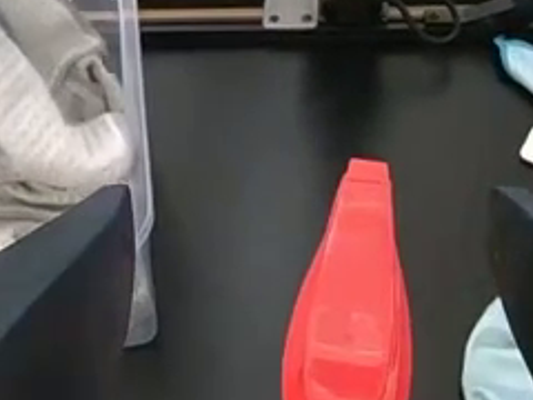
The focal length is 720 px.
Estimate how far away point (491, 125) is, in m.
0.595
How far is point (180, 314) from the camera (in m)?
0.509
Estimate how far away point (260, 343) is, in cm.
49.1
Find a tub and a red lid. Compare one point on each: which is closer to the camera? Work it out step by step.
Tub: pixel (123, 12), depth ~ 50.8 cm
Red lid: pixel (349, 312), depth ~ 20.7 cm
Comparison: 20.7 < 50.8
Answer: red lid
